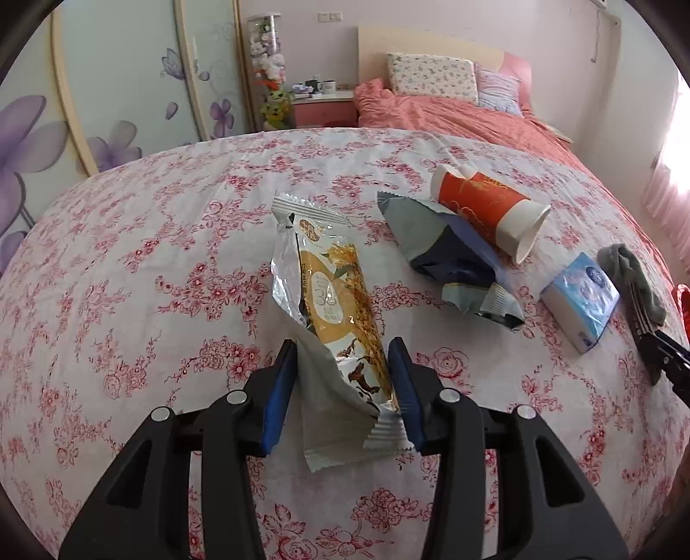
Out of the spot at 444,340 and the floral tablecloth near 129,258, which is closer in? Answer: the spot at 444,340
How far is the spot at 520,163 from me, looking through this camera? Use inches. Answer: 11.1 inches
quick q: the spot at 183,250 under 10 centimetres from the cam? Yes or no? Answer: no
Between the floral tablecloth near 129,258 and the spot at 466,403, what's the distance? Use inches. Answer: 10.1 inches
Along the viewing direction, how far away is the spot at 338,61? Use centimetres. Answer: 150.7 centimetres
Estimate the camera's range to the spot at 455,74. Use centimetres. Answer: 135.8 centimetres
